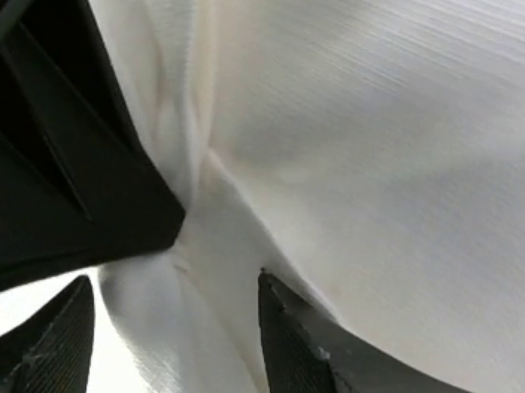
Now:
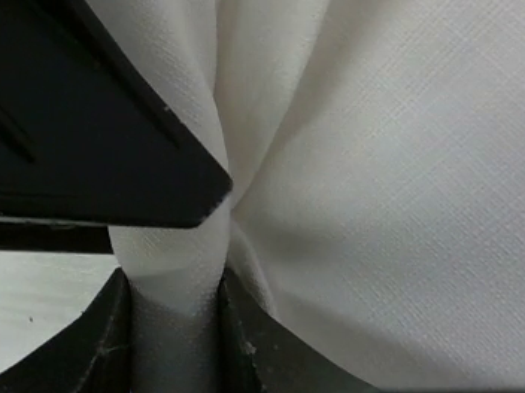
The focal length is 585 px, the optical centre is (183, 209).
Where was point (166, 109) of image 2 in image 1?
moved
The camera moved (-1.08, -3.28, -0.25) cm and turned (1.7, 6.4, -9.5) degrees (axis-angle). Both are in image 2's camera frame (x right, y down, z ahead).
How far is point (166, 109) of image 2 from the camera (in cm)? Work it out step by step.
Match in image 1: it moved, so can't triangulate
Depth by eye: about 10.4 cm
